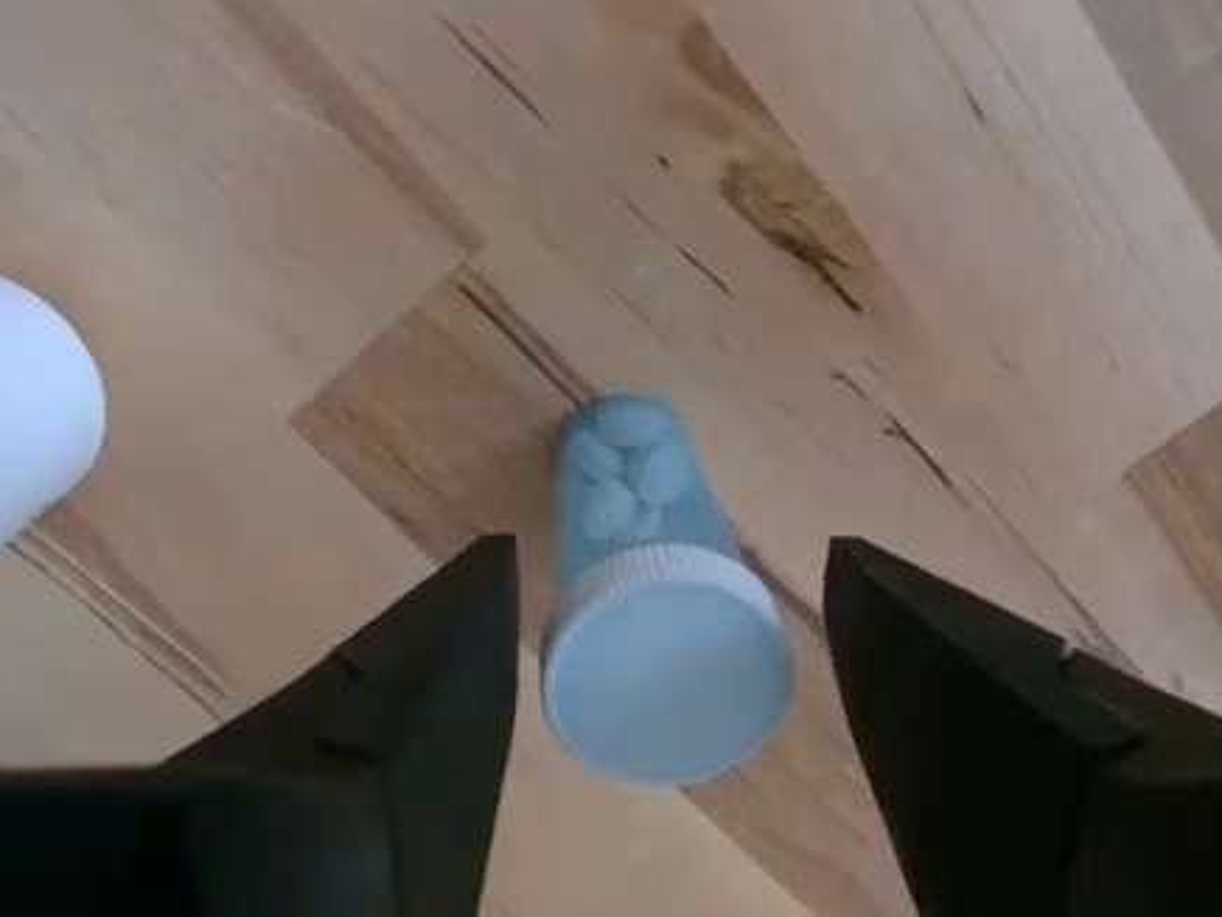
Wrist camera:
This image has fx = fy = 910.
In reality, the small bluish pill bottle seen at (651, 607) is 2.2 centimetres wide.
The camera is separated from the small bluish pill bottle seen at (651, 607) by 9.2 centimetres.
